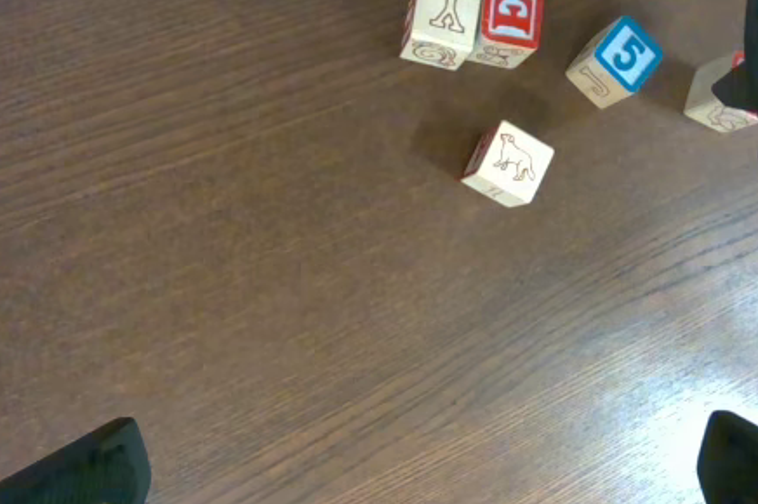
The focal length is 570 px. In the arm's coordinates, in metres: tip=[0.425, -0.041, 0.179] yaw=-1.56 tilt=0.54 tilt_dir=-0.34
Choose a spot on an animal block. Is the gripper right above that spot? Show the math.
Animal block: pixel (444, 13)
Spot straight below the gripper: (348, 332)
Gap right in the picture ~ 0.040 m
Gap up in the picture ~ 0.150 m
Picture right, in the arm's axes = (cos(yaw), sin(yaw)) = (cos(-1.56), sin(-1.56)) = (0.011, -1.000)
Picture up, in the arm's axes = (-sin(yaw), cos(yaw)) = (1.000, 0.011)
Move = gap right * picture right + gap up * picture up = 0.040 * (0.011, -1.000) + 0.150 * (1.000, 0.011) = (0.150, -0.038) m
Goal = tip + move = (0.425, -0.041) + (0.150, -0.038) = (0.575, -0.079) m
Length of the move = sqrt(0.150**2 + (-0.038)**2) = 0.155 m
Lined up (within 0.02 m)? 0.155 >= 0.02, so no
